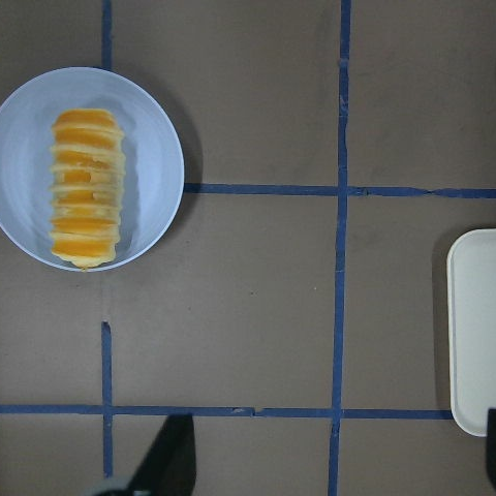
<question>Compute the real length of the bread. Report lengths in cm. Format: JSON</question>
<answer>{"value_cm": 15.3}</answer>
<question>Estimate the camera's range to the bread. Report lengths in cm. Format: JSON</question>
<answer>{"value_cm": 44.9}</answer>
